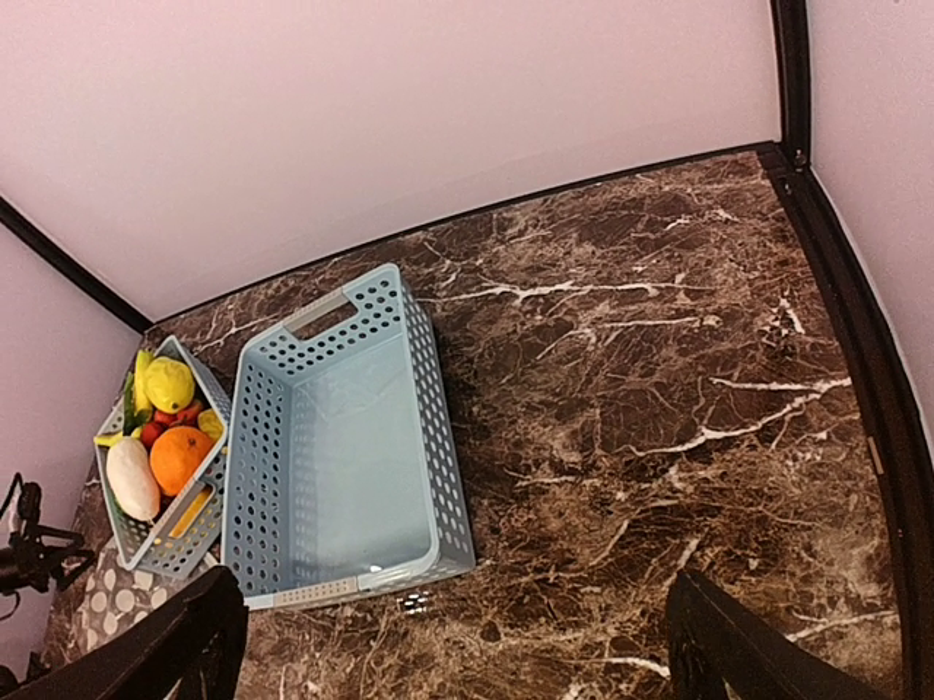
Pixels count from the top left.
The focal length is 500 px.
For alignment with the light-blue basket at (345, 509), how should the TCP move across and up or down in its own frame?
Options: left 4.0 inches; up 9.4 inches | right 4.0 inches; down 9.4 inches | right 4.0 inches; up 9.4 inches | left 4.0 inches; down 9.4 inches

left 4.0 inches; down 9.4 inches

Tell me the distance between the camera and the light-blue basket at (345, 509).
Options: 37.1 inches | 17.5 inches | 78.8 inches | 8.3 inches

17.5 inches

